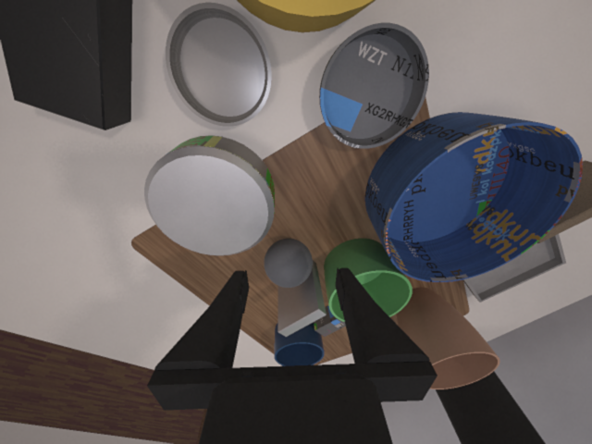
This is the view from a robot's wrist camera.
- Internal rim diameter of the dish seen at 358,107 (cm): 6.1
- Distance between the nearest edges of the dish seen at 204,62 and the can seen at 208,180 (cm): 0.8
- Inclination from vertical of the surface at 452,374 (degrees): 1
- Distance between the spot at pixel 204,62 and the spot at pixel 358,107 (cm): 9.9
